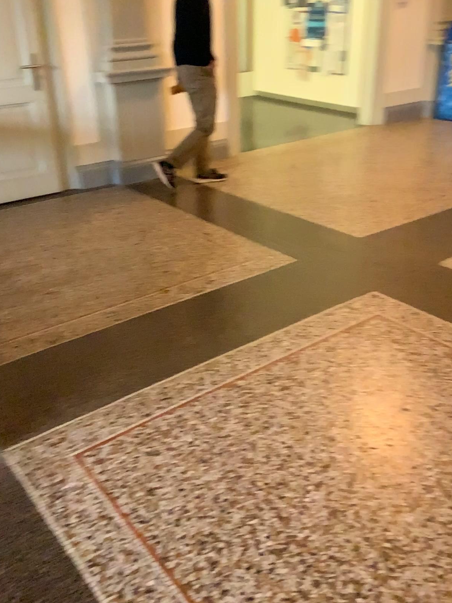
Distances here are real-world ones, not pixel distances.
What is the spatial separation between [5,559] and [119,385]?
34.2 inches

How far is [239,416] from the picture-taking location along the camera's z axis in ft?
7.55

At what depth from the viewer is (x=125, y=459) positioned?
82.7 inches

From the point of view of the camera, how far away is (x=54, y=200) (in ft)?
16.0

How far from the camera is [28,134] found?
4653mm

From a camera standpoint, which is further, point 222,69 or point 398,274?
point 222,69

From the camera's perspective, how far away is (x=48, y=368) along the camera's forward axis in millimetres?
2620

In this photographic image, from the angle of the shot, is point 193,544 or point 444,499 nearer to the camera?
point 193,544

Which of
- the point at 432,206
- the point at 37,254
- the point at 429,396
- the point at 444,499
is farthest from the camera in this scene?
the point at 432,206

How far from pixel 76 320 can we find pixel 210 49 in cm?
251

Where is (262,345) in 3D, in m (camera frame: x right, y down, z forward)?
(0.16, 0.20, 2.74)

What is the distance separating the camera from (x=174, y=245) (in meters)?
3.87

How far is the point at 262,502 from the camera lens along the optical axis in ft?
6.28

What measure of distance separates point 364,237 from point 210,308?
1340 mm

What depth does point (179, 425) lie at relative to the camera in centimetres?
226

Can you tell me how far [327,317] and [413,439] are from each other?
91cm

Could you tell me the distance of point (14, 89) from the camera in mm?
4465

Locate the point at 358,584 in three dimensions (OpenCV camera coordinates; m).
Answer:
(0.35, 0.76, 1.64)

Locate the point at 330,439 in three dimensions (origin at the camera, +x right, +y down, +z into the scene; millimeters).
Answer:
(371, 490, 2172)

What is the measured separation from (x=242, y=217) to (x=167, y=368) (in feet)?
6.49

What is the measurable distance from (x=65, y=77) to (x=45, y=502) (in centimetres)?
381

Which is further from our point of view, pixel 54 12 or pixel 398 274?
pixel 54 12

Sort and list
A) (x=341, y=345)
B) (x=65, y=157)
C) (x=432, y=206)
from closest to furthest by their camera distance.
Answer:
(x=341, y=345), (x=432, y=206), (x=65, y=157)
